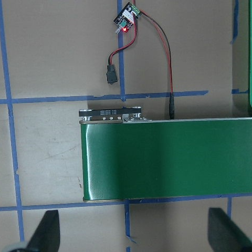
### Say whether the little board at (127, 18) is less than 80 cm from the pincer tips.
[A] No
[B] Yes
[B] Yes

